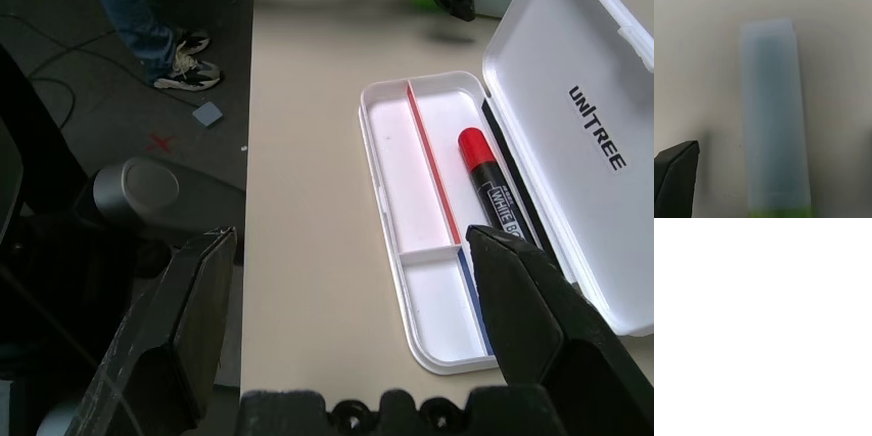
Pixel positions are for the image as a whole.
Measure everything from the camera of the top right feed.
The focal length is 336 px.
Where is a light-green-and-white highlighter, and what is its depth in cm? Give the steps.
Position in the image: (774, 178)
Endpoints: (746, 155), (806, 151)
Apparent size = √((806 - 746)² + (155 - 151)²) = 60 px
True size ≈ 2.5 cm
Distance = focal length × true size / apparent size = 336 × 2.5 / 60 = 14.0 cm
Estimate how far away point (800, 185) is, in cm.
13.7
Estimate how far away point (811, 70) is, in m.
0.141
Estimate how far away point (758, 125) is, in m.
0.140
